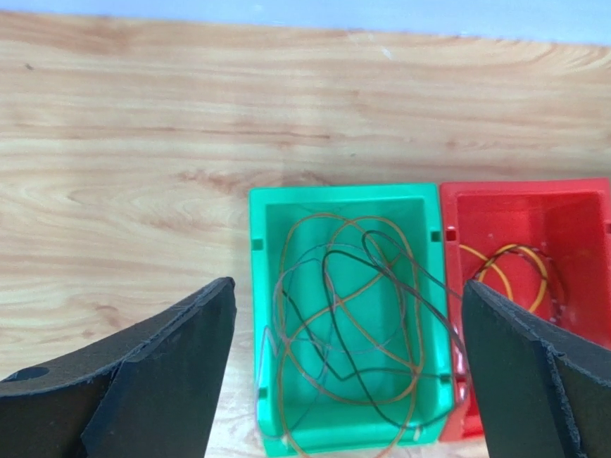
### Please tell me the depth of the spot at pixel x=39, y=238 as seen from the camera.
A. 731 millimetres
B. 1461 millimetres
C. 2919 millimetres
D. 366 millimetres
D. 366 millimetres

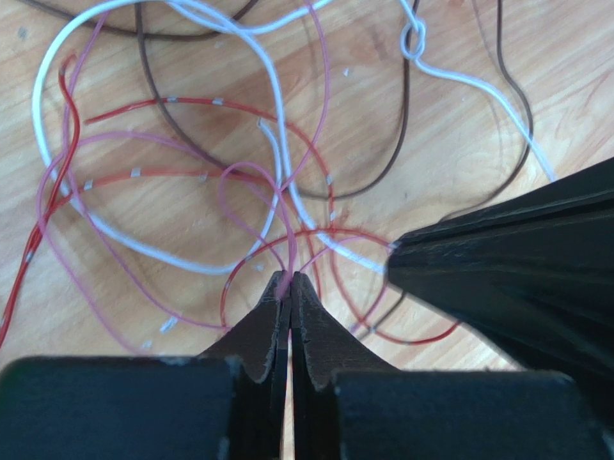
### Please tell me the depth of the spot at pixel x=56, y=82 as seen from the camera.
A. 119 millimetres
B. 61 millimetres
A. 119 millimetres

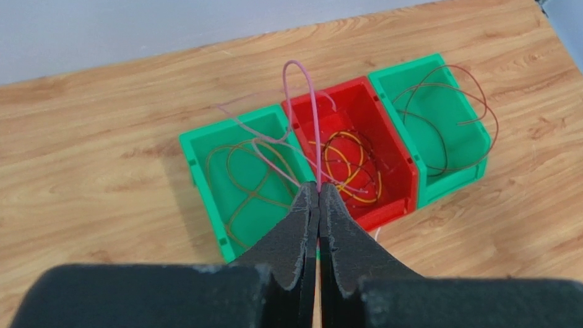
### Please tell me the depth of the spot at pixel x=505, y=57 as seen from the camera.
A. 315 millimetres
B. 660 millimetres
B. 660 millimetres

